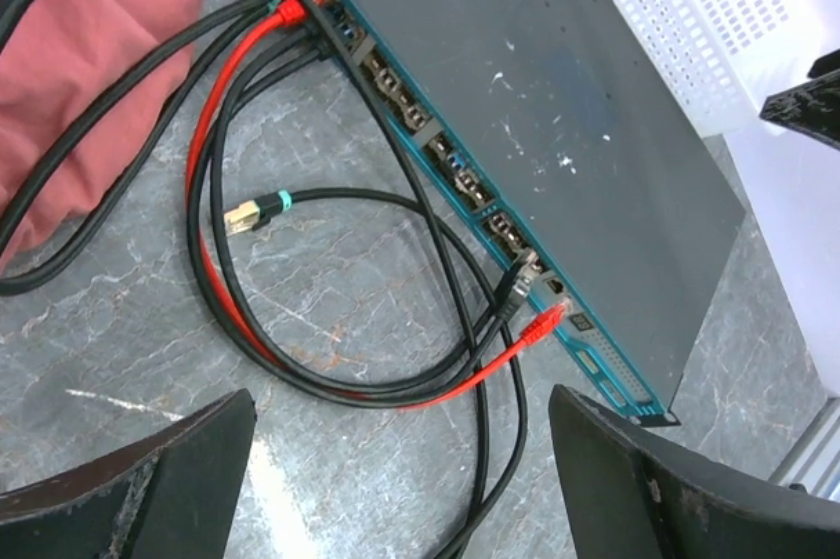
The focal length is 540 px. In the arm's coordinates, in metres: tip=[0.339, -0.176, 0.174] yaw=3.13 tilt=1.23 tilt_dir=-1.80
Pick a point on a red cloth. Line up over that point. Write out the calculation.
Red cloth: at (71, 47)
Where the gripper would land: (243, 445)
Error right in the image ≈ -0.103 m
Error up in the image ≈ 0.156 m
Image right, in the arm's axes = (cos(yaw), sin(yaw)) = (cos(3.13), sin(3.13)) = (-1.000, 0.012)
Image up, in the arm's axes = (-sin(yaw), cos(yaw)) = (-0.012, -1.000)
Move = error right · image right + error up · image up = -0.103 · (-1.000, 0.012) + 0.156 · (-0.012, -1.000) = (0.101, -0.157) m
Goal = tip + move = (0.339, -0.176) + (0.101, -0.157) = (0.440, -0.333) m
Length of the move = √(0.101² + (-0.157)²) = 0.187 m
Lined up already (within 0.02 m)? 0.187 ≥ 0.02, so no
